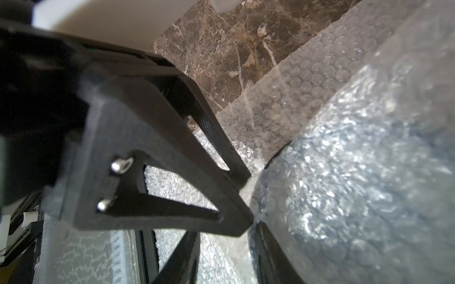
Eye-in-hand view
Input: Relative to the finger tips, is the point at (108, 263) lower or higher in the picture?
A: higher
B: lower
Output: B
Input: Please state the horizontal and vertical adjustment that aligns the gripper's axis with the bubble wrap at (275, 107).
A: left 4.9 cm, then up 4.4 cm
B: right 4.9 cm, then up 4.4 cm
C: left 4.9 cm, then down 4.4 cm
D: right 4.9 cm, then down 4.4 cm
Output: B
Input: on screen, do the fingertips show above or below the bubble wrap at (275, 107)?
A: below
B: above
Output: A
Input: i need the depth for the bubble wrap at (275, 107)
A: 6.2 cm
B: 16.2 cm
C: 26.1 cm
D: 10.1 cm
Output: B
